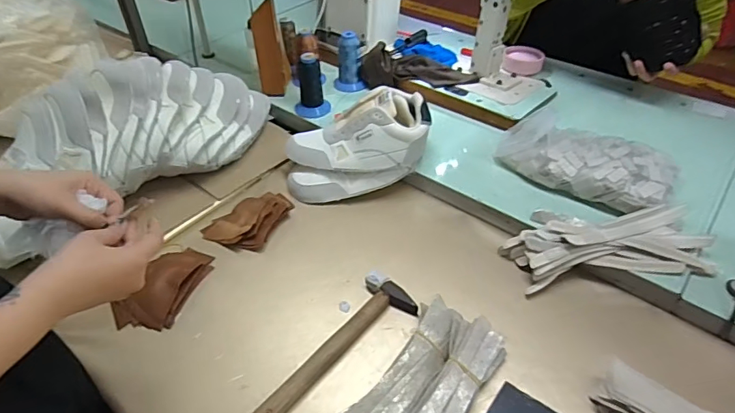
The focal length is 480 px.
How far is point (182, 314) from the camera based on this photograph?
0.643 metres

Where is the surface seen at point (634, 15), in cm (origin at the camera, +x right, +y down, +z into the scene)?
(46.6, -33.4, 84.6)

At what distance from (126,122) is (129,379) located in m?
0.369

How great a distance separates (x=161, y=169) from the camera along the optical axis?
763mm

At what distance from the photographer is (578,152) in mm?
744

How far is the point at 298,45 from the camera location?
0.990 meters

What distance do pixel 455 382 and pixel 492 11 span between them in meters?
0.697

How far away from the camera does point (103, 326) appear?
0.631m

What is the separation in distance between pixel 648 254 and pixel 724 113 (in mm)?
450

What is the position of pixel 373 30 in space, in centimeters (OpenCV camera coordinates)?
(1.4, -39.0, 107.2)

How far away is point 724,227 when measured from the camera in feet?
2.216

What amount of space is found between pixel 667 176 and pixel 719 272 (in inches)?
5.84

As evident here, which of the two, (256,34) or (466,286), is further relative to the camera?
(256,34)

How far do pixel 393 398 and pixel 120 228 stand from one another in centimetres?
33.3

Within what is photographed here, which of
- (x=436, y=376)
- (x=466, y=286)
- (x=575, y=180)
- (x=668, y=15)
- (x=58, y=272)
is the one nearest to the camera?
(x=58, y=272)

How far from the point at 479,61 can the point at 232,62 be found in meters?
0.547

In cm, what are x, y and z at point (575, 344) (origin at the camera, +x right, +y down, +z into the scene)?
(26.3, 17.6, 61.5)

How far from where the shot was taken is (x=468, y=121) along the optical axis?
912 mm

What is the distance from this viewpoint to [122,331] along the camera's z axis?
0.626m

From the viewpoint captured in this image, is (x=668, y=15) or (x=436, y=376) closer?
(x=436, y=376)

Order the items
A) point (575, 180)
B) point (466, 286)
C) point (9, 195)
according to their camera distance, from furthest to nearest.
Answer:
point (575, 180) > point (466, 286) > point (9, 195)

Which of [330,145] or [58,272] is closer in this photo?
[58,272]

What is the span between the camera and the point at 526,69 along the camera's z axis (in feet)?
3.378
